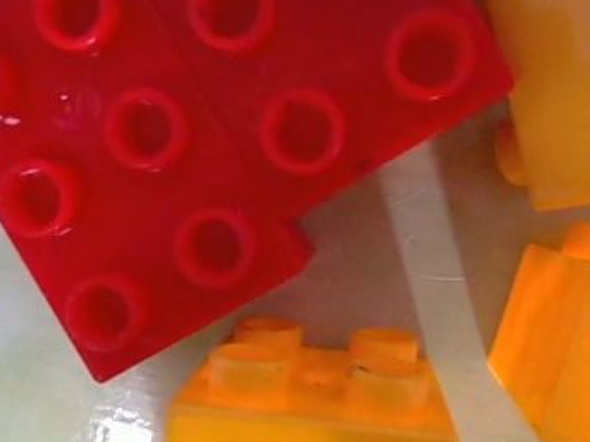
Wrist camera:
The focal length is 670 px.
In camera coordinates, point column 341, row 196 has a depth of 9.9 cm.
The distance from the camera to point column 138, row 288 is 8.0 cm.
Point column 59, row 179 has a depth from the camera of 8.0 cm.
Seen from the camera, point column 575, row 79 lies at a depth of 7.7 cm.
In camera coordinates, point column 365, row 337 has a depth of 9.3 cm.
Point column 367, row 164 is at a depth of 7.9 cm.
